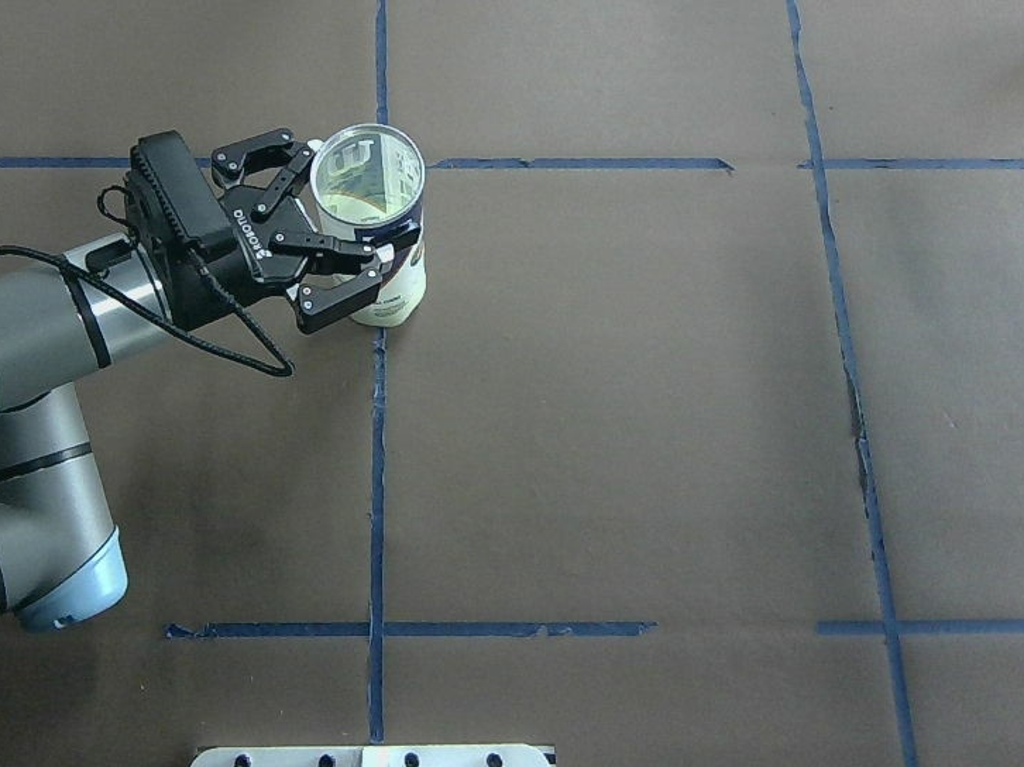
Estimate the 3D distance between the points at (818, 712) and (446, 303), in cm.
42.4
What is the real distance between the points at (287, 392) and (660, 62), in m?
0.469
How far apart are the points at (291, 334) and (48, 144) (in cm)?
28.9
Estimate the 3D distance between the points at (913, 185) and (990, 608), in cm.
36.5
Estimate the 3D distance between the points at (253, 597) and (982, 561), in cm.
57.7
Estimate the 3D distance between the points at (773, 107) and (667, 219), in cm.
15.8
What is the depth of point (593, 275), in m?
0.860
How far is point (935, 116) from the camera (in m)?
0.923
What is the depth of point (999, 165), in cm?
90.1
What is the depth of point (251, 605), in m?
0.762
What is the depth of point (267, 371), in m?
0.824
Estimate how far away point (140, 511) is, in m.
0.788
